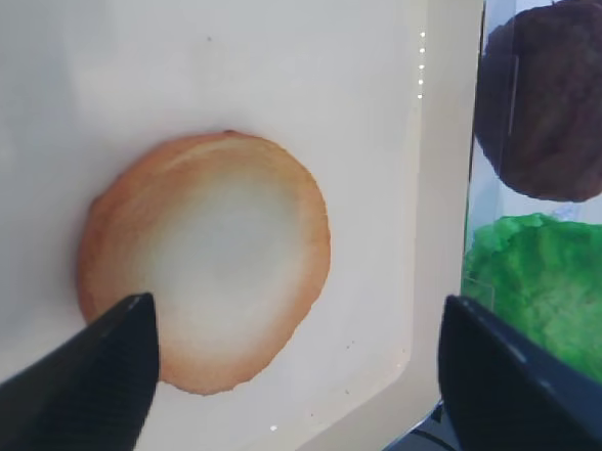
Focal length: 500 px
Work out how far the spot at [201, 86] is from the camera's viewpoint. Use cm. The spot at [201, 86] sits about 17.0 centimeters away.
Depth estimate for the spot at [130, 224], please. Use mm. Its depth is about 155 millimeters.
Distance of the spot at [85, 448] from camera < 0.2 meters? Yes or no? Yes.
